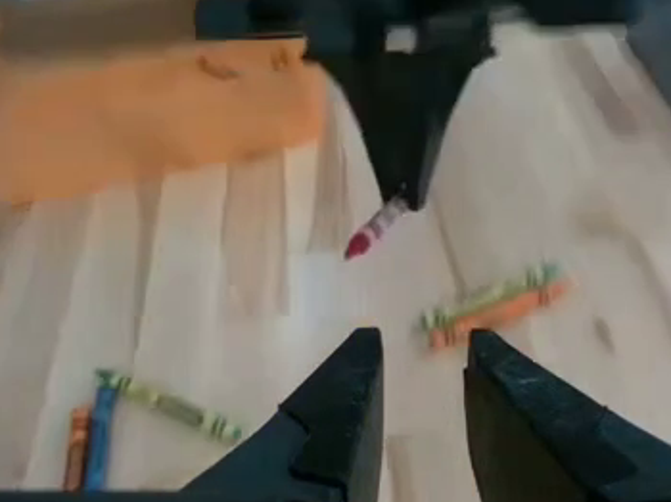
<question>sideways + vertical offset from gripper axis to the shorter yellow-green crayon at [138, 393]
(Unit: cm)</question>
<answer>You'd move 13.4 centimetres left and 12.5 centimetres down.</answer>
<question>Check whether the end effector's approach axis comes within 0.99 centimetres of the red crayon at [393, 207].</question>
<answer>No.</answer>
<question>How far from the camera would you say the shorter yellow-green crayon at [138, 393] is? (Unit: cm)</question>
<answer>32.6 centimetres, roughly.</answer>
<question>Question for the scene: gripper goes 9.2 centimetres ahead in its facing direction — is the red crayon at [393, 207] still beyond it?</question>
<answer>Yes.</answer>
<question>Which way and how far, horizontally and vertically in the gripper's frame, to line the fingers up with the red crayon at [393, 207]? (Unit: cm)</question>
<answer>It's 0.3 centimetres left and 2.2 centimetres down in the gripper's frame.</answer>
